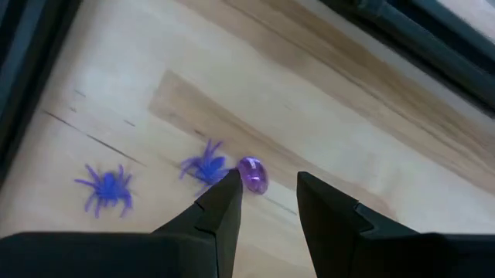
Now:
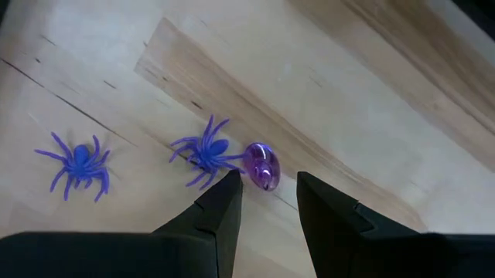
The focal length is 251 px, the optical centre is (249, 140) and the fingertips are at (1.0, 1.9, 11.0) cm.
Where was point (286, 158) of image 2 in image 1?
[271, 166]
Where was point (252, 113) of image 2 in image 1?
[241, 134]
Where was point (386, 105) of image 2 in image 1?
[342, 118]
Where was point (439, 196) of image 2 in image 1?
[397, 185]
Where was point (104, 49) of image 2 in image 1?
[123, 96]
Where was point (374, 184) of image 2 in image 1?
[343, 180]
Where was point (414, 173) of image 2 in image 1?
[373, 168]
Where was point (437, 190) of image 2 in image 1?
[394, 180]
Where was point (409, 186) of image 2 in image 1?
[371, 179]
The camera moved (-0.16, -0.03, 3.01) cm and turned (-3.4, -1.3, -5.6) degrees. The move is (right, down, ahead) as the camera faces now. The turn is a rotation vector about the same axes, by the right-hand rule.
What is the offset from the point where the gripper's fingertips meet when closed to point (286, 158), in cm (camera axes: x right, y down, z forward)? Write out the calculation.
In image 1: (271, 166)
Lens distortion: small
Without the rotation = (271, 166) rotated by (3.4, 1.3, 5.6) degrees = (275, 153)
Disparity in x = 275 - 286 = -11 px
Pixels from centre = 275 - 249 = 26 px
Depth = (focal length * move right - pixels from centre * move ahead) / disparity = (251 * (-0.16) - 26 * 3.01) / (-11) = (-40.16 - 78.26) / (-11) = -118.42 / (-11) = 10.8 cm
Right of the camera = (x - centre x) * depth / focal length = (286 - 249) * 10.8 / 251 = 1.6 cm
Down from the camera = (y - centre y) * depth / focal length = (158 - 140) * 10.8 / 251 = 0.8 cm
From the fingertips = (right, down, depth) - fingertips = (1.6, 0.8, 10.8) - (1.0, 1.9, 11.0) = (0.6, -1.1, -0.2) cm
Would the fingertips close on that exact spot? maybe
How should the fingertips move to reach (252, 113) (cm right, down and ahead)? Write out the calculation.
In image 1: (241, 134)
Lens distortion: small
Without the rotation = (241, 134) rotated by (3.4, 1.3, 5.6) degrees = (248, 119)
Disparity in y = 119 - 113 = 6 px, too small to triangulate
Estimated depth ~ 10.5 cm
Right of the camera = (x - centre x) * depth / focal length = (252 - 249) * 10.5 / 251 = 0.1 cm
Down from the camera = (y - centre y) * depth / focal length = (113 - 140) * 10.5 / 251 = -1.1 cm
From the fingertips = (right, down, depth) - fingertips = (0.1, -1.1, 10.5) - (1.0, 1.9, 11.0) = (-0.9, -3.0, -0.5) cm
Would the fingertips close on that exact spot? no
